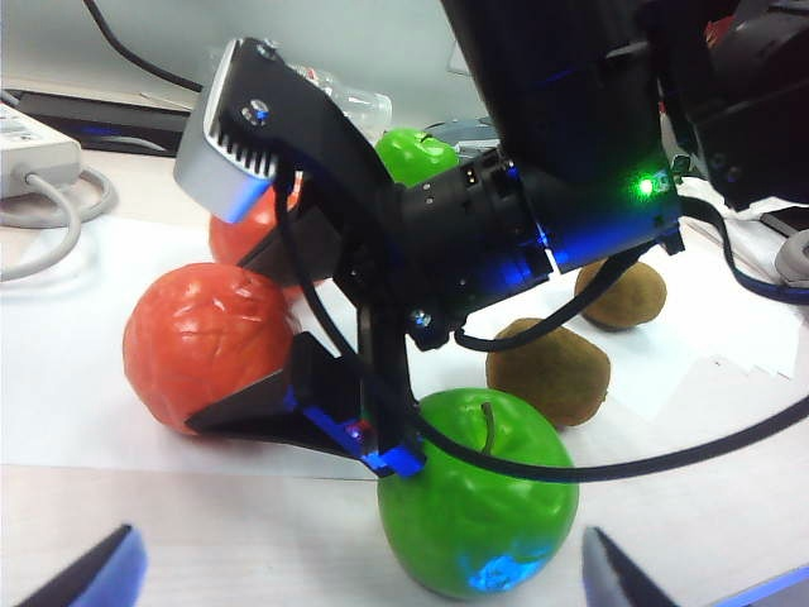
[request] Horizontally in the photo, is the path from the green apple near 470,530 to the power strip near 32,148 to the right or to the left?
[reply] left
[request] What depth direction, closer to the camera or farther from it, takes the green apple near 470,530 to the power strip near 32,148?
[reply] farther
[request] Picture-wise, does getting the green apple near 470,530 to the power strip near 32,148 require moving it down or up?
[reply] up
